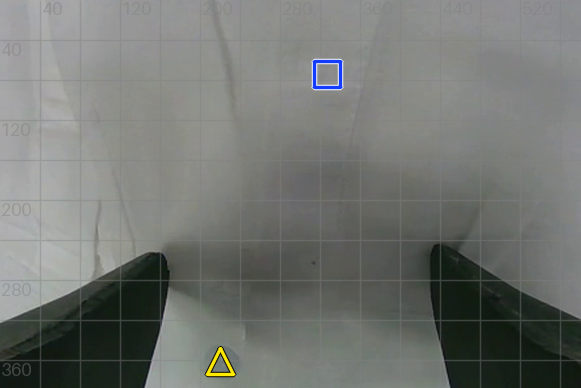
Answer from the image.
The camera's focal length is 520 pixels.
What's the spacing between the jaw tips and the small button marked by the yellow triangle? Around 5.3cm
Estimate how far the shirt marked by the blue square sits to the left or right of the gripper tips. Right 0.8cm
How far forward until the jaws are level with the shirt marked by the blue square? Around 2.0cm
